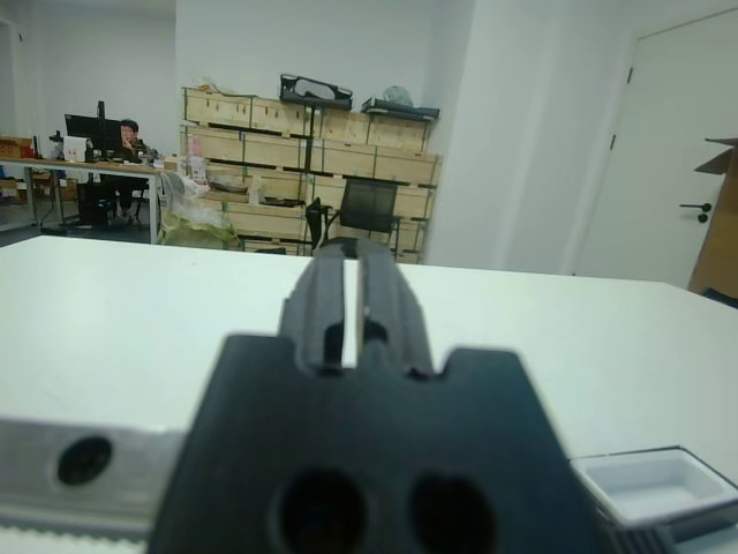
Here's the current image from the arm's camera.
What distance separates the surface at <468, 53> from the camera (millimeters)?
~2338 mm
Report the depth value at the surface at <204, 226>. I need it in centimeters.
~201 cm
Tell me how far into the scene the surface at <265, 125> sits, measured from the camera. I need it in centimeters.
~272 cm
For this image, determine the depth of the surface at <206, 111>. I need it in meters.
~2.66 m
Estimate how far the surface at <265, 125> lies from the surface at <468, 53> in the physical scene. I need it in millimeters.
~1571 mm
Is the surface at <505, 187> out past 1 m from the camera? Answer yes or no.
Yes
